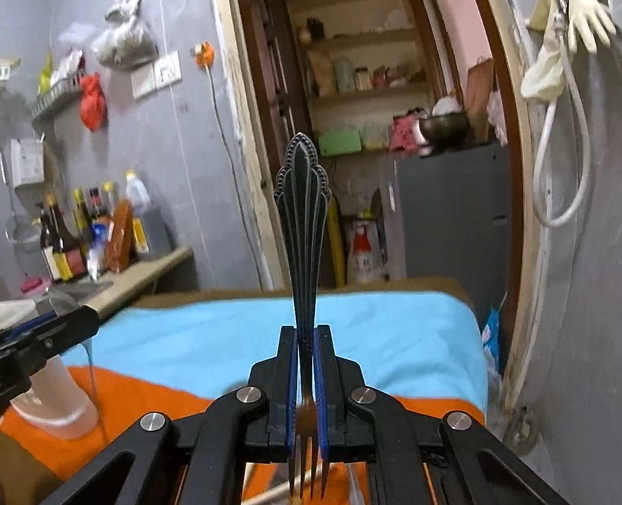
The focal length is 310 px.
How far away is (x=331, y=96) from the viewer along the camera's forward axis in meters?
1.808

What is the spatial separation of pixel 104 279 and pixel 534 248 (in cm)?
114.3

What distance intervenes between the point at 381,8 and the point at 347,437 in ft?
7.589

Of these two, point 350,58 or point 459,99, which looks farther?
point 350,58

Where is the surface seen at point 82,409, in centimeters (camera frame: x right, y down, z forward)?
(-22.0, 15.3, 21.1)

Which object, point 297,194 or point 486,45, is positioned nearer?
point 297,194

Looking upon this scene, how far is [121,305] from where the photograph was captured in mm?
561

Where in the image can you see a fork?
(301, 239)

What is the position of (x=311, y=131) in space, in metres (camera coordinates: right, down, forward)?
(0.003, -0.623, 1.507)

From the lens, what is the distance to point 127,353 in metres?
0.317

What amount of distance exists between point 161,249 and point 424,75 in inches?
72.24

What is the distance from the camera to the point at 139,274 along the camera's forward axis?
67.1 cm

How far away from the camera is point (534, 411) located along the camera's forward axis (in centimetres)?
77.4

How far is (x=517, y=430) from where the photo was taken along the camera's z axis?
0.741 m

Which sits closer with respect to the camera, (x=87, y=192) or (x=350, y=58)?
(x=87, y=192)

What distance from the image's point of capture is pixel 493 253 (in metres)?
1.044

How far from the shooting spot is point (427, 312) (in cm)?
30.8

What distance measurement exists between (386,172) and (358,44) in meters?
1.161
